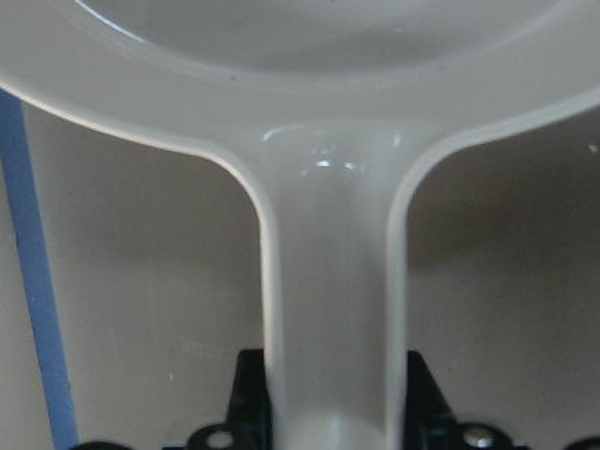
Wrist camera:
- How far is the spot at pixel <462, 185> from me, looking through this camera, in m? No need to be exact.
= 0.19
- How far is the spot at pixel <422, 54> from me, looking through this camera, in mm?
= 181
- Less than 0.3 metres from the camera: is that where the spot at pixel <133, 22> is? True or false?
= true
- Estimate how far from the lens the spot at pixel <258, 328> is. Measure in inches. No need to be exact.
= 8
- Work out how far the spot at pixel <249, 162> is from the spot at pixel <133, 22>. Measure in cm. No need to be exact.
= 7
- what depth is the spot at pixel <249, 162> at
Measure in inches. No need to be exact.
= 6
